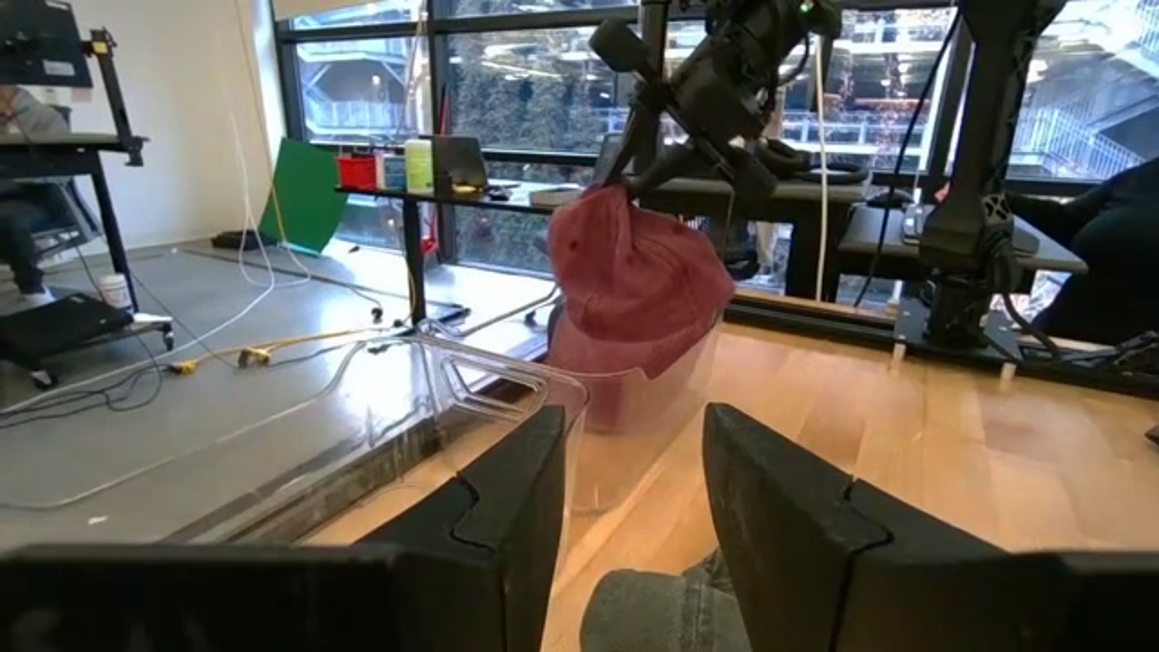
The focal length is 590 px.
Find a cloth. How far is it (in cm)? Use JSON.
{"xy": [645, 283], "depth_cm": 45.4}
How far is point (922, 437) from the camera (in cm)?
50.7
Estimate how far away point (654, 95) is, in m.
0.463
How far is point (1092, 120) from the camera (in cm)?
276.0
